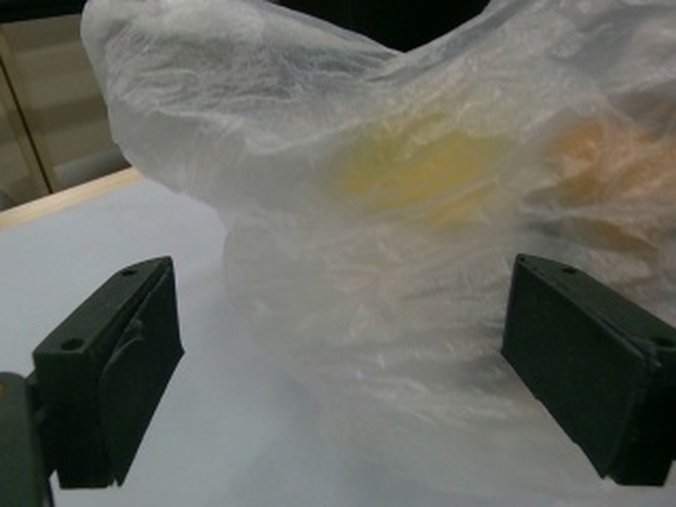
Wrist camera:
Q: Quick one: the spot at pixel <47, 39> or the spot at pixel <62, 248>, which is farther out from the camera?
A: The spot at pixel <47, 39>.
Q: Identify whichever of the spot at pixel <94, 258> and the spot at pixel <178, 472> lies farther from the camera.
A: The spot at pixel <94, 258>.
Q: Tell which is farther away: the spot at pixel <62, 410> or the spot at pixel <30, 34>.
A: The spot at pixel <30, 34>.
Q: 13 cm: is the spot at pixel <195, 286> farther than that from the camera? Return a boolean.
A: True
Q: Estimate the distance that separates the spot at pixel <47, 39> and the spot at pixel <62, 410>. [centimetres]
A: ~154.1 cm.
